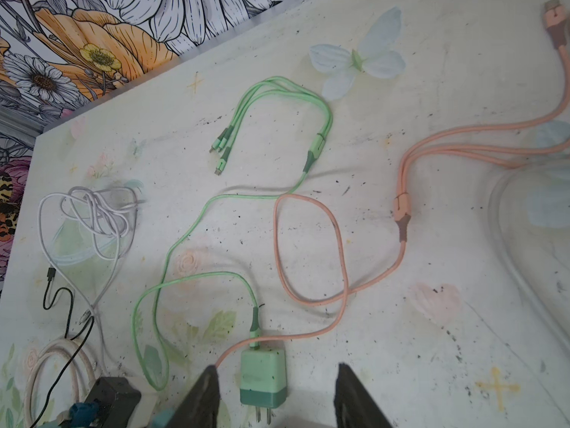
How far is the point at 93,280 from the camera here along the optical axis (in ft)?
1.336

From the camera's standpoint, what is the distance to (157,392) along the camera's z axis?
1.012ft

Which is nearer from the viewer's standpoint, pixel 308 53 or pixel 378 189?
pixel 378 189

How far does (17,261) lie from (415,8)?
2.678ft

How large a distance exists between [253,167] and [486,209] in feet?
0.789

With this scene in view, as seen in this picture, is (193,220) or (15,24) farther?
(15,24)

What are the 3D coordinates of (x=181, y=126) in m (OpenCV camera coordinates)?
(-0.164, -0.126, 0.407)

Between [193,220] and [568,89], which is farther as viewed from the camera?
[193,220]

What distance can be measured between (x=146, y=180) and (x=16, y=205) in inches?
19.51

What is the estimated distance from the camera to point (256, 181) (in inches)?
12.63

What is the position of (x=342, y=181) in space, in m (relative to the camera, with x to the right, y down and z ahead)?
(0.060, -0.031, 0.275)

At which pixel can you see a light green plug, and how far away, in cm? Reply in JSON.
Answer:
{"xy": [262, 374], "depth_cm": 23.1}

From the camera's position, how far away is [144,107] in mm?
463

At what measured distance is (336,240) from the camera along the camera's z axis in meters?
0.261

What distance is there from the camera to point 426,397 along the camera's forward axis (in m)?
0.199

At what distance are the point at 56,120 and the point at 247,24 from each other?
573mm

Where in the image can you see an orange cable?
(337, 246)

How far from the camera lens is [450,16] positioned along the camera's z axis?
0.275 metres

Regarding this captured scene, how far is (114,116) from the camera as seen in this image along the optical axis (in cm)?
50.0

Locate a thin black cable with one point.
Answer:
[56, 296]
